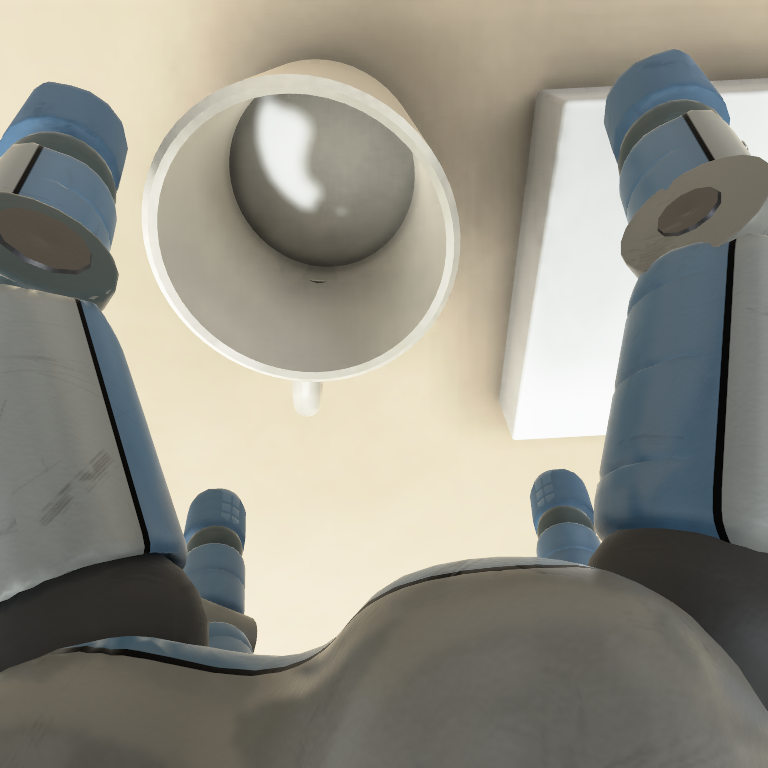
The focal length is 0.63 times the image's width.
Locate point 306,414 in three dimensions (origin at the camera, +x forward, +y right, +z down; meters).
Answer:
(0.196, -0.031, 0.012)

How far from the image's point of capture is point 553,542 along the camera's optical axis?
15.7 cm

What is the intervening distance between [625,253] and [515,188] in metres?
0.161

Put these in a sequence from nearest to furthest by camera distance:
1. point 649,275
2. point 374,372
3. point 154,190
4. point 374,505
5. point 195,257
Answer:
point 649,275 < point 154,190 < point 195,257 < point 374,372 < point 374,505

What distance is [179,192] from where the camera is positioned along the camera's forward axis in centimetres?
15.0

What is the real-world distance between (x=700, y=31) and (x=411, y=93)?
112mm

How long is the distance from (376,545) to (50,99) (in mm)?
332

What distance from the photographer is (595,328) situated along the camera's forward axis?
227mm

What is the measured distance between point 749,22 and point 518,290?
0.423 ft

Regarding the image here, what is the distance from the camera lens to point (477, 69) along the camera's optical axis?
19.5 centimetres

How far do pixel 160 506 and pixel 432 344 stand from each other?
0.221 m

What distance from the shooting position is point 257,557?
0.377m

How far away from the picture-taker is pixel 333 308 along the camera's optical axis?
0.665ft

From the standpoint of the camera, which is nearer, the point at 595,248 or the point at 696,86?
the point at 696,86

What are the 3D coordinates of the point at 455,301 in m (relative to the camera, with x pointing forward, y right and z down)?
(0.255, 0.037, -0.042)

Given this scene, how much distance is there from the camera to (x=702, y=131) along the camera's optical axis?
8.2cm

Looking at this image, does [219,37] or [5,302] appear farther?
[219,37]

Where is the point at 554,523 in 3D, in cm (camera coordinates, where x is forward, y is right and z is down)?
(16.7, 5.7, 4.7)

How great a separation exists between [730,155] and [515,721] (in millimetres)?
85

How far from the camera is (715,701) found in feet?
0.095

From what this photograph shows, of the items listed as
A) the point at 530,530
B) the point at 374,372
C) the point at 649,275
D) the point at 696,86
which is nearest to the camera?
the point at 649,275

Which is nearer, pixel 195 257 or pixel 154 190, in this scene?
pixel 154 190

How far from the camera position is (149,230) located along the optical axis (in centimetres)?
13.7
